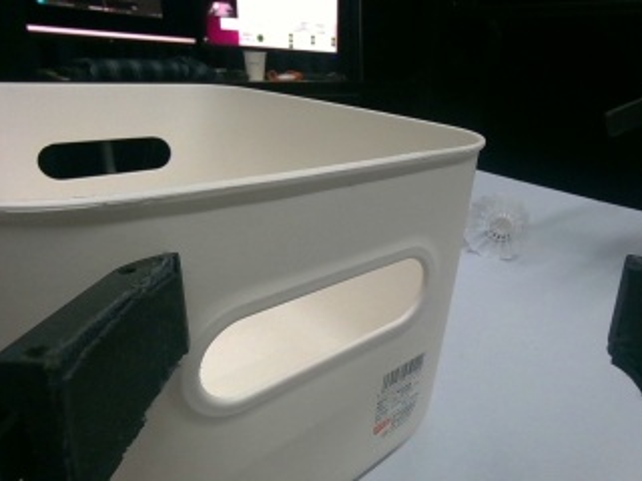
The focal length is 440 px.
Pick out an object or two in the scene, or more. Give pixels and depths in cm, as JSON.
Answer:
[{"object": "shuttlecock", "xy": [496, 225], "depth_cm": 48.9}]

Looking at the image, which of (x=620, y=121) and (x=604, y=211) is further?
(x=604, y=211)

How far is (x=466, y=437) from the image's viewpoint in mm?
222

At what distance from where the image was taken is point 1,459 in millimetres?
52

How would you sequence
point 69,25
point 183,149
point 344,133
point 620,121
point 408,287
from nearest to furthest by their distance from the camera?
point 408,287
point 344,133
point 183,149
point 620,121
point 69,25

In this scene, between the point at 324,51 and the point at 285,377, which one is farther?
the point at 324,51

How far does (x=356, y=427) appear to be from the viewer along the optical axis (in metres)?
0.183

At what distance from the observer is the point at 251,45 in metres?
1.766

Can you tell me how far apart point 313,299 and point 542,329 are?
0.171 meters

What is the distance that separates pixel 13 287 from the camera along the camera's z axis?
0.094 meters

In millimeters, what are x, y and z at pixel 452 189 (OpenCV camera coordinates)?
(52, -20, 167)

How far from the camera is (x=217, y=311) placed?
0.392 ft

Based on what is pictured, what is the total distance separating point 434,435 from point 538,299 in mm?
184

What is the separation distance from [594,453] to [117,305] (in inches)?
9.62

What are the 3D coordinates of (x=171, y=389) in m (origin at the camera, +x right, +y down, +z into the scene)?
(-0.039, 0.040, 0.119)

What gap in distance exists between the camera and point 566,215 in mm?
537

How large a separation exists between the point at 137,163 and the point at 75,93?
131.5cm

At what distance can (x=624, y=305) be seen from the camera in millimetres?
82
